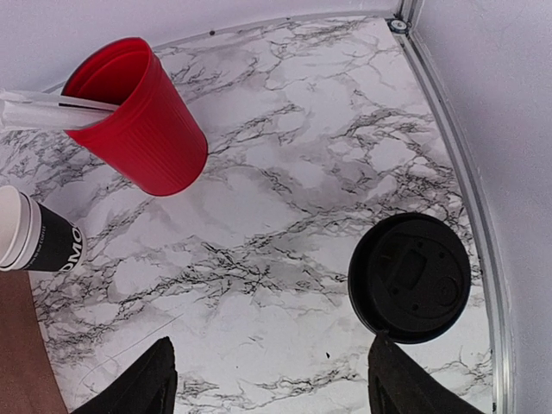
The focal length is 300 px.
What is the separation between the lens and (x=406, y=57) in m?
0.39

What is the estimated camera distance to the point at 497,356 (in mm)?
253

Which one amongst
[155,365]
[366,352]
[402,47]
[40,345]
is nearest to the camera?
[155,365]

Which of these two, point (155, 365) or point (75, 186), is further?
point (75, 186)

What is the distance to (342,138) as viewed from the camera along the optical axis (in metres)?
0.34

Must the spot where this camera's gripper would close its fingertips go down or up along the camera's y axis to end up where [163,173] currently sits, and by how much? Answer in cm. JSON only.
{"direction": "up", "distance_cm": 8.4}

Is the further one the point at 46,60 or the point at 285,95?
the point at 46,60

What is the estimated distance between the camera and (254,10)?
1.385 feet

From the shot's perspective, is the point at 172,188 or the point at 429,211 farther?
the point at 172,188

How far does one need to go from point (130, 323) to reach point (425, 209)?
0.35 meters

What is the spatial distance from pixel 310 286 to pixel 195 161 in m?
0.18

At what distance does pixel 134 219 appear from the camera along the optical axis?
0.34 meters

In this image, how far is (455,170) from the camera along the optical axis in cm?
32.4

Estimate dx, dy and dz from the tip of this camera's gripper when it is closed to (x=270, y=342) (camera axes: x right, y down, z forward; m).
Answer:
(0.001, 0.086, 0.181)

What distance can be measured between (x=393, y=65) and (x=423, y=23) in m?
0.14

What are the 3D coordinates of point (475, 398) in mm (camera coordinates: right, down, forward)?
(225, 210, 221)

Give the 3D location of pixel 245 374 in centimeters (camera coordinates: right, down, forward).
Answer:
(-2.3, 17.1, 26.7)

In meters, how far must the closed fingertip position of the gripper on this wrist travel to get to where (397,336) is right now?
0.11

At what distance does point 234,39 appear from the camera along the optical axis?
0.42 meters

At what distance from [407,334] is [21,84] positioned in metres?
0.76

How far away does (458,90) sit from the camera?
355mm

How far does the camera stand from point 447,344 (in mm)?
248

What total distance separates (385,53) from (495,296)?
361 mm

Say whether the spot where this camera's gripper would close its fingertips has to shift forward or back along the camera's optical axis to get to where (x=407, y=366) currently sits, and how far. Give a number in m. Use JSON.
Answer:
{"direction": "back", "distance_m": 0.024}

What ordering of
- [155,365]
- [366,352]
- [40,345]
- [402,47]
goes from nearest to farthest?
[155,365], [366,352], [40,345], [402,47]

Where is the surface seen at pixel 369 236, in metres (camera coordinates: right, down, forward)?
(0.066, 0.021, 0.187)

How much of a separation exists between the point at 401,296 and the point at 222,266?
0.19 metres
